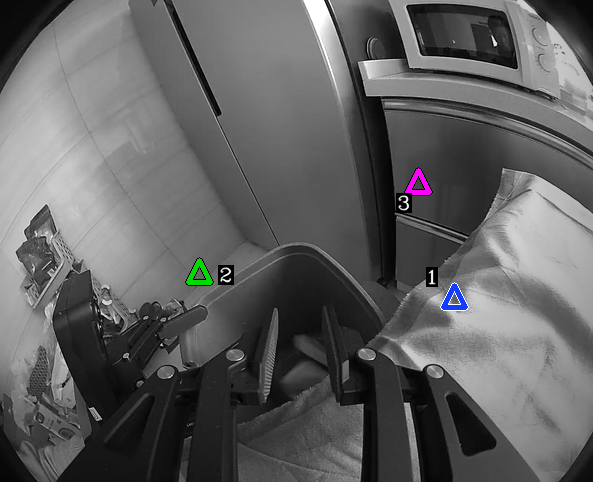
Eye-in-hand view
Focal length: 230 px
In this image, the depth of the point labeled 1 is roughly 0.12 m.
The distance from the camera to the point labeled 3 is 0.48 m.
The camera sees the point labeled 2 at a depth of 1.32 m.
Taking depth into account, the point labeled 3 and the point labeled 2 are 1.26 m apart.
